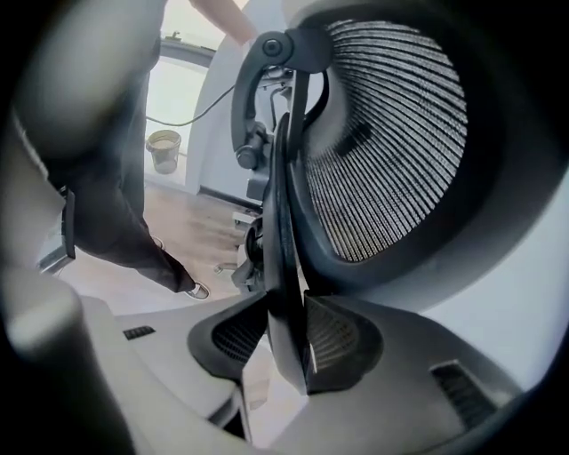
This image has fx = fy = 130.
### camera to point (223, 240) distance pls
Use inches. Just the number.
41.0

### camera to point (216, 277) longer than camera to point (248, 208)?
Nope.

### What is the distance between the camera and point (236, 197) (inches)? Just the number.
48.6

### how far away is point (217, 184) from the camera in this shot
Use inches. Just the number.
40.8

